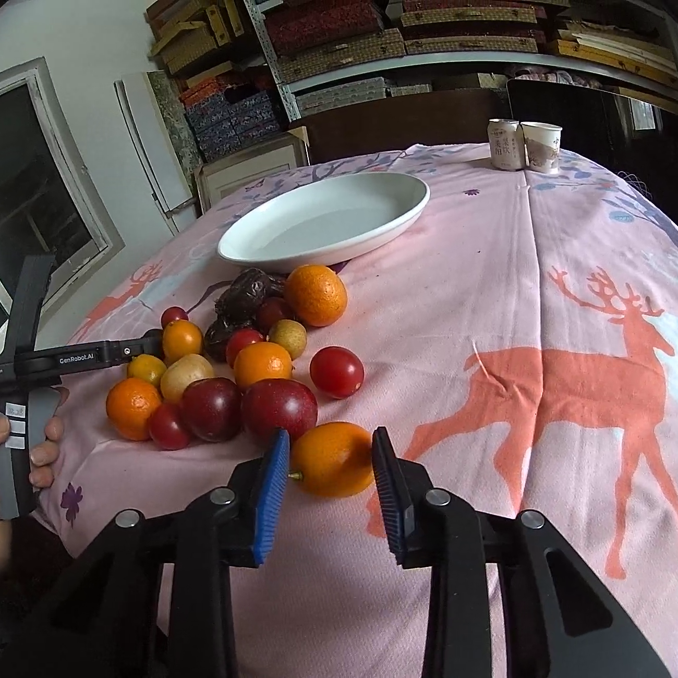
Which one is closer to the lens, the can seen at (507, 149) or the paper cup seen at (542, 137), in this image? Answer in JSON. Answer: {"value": "paper cup"}
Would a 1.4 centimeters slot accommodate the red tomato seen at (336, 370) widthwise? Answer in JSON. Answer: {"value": false}
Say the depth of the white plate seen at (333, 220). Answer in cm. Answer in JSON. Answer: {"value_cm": 38.1}
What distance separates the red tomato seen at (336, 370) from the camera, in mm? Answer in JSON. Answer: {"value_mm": 173}
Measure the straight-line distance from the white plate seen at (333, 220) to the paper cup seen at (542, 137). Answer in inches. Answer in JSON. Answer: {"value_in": 14.7}
